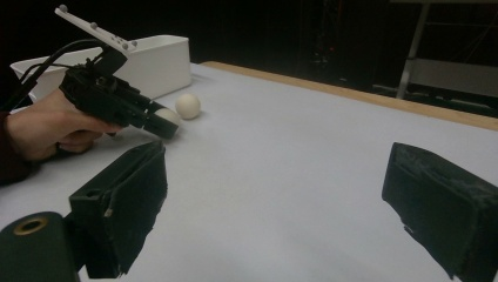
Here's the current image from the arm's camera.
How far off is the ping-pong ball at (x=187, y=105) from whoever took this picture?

~39.7 cm

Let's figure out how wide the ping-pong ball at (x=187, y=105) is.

~3.8 cm

